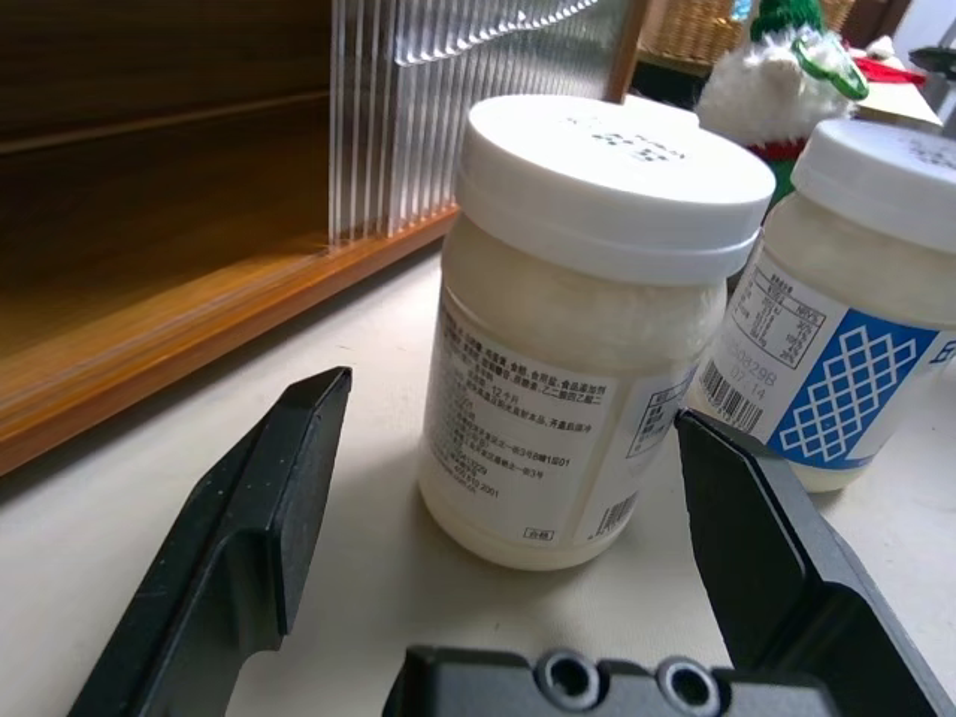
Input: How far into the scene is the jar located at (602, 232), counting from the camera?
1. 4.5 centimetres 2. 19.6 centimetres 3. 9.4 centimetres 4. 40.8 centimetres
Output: 3
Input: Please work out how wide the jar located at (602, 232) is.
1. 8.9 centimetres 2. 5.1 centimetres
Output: 2
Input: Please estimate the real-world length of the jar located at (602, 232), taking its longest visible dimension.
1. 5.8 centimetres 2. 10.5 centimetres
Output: 2
